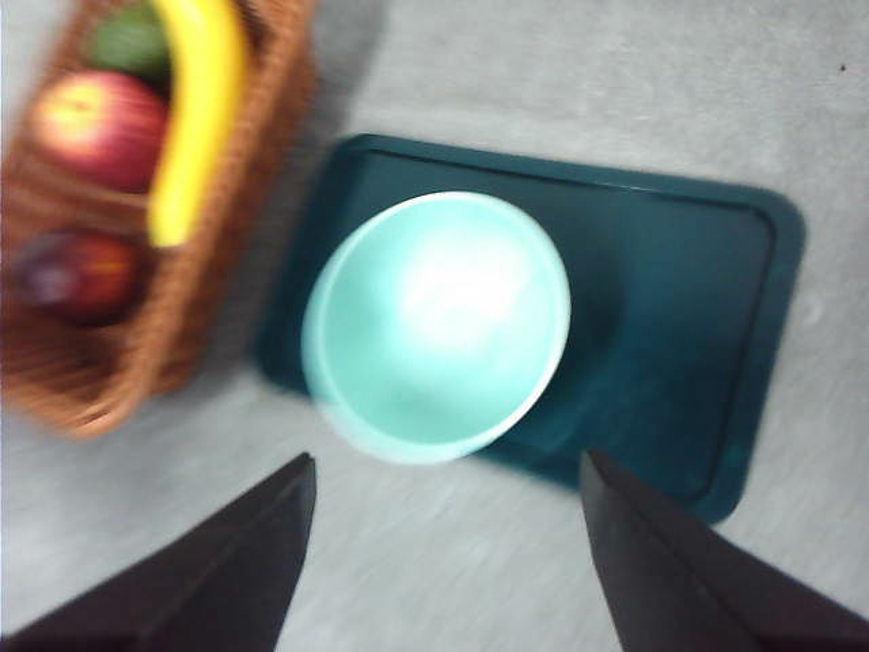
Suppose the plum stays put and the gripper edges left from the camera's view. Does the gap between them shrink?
yes
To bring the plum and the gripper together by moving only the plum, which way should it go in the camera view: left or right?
right
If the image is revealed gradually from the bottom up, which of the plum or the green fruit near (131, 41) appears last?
the green fruit
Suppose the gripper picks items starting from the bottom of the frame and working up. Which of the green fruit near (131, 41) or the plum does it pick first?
the plum
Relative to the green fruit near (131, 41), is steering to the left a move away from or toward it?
toward
